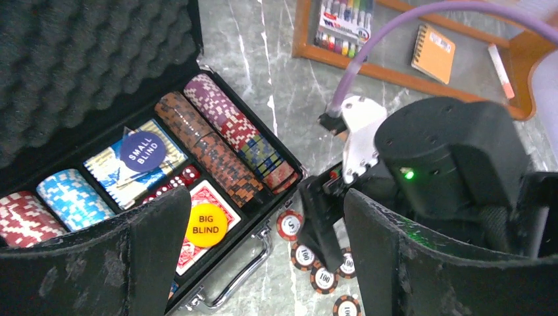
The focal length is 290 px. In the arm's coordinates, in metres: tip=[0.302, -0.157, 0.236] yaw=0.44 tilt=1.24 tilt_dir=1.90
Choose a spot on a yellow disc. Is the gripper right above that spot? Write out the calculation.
Yellow disc: pixel (208, 225)
Spot straight below the gripper: (221, 228)
Offset right in the image: about -0.015 m
Offset up in the image: about 0.003 m
Image right, in the arm's axes = (cos(yaw), sin(yaw)) = (cos(0.44), sin(0.44)) = (0.905, 0.426)
Image up, in the arm's axes = (-sin(yaw), cos(yaw)) = (-0.426, 0.905)
Move = offset right * image right + offset up * image up = -0.015 * (0.905, 0.426) + 0.003 * (-0.426, 0.905) = (-0.015, -0.004) m
Target = tip + move = (0.302, -0.157) + (-0.015, -0.004) = (0.287, -0.161) m
Distance to move = sqrt((-0.015)^2 + (-0.004)^2) = 0.016 m
Lined up (within 0.02 m)? 0.016 < 0.02, so yes
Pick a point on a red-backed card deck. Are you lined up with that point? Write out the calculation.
Red-backed card deck: pixel (204, 193)
Spot straight below the gripper: (221, 228)
Offset right in the image: about -0.022 m
Offset up in the image: about 0.039 m
Image right, in the arm's axes = (cos(yaw), sin(yaw)) = (cos(0.44), sin(0.44)) = (0.905, 0.426)
Image up, in the arm's axes = (-sin(yaw), cos(yaw)) = (-0.426, 0.905)
Move = offset right * image right + offset up * image up = -0.022 * (0.905, 0.426) + 0.039 * (-0.426, 0.905) = (-0.037, 0.026) m
Target = tip + move = (0.302, -0.157) + (-0.037, 0.026) = (0.265, -0.131) m
Distance to move = sqrt((-0.037)^2 + 0.026^2) = 0.045 m
Lined up (within 0.02 m)? 0.045 >= 0.02, so no
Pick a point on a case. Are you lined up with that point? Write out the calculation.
Case: pixel (97, 56)
Spot straight below the gripper: (221, 228)
Offset right in the image: about -0.140 m
Offset up in the image: about 0.150 m
Image right, in the arm's axes = (cos(yaw), sin(yaw)) = (cos(0.44), sin(0.44)) = (0.905, 0.426)
Image up, in the arm's axes = (-sin(yaw), cos(yaw)) = (-0.426, 0.905)
Move = offset right * image right + offset up * image up = -0.140 * (0.905, 0.426) + 0.150 * (-0.426, 0.905) = (-0.191, 0.076) m
Target = tip + move = (0.302, -0.157) + (-0.191, 0.076) = (0.111, -0.081) m
Distance to move = sqrt((-0.191)^2 + 0.076^2) = 0.206 m
Lined up (within 0.02 m)? 0.206 >= 0.02, so no
